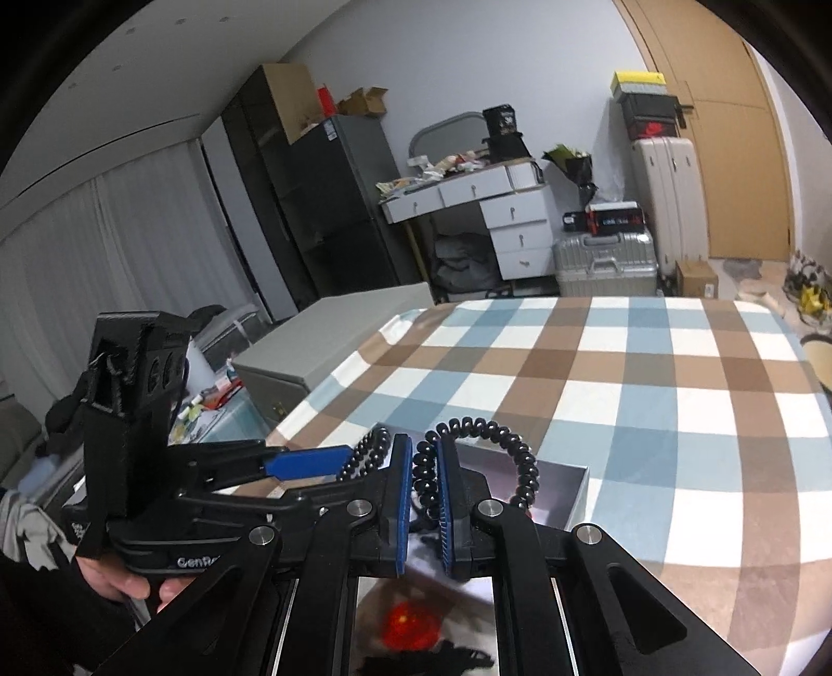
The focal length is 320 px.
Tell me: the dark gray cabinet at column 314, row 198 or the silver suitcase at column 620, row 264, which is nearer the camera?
the silver suitcase
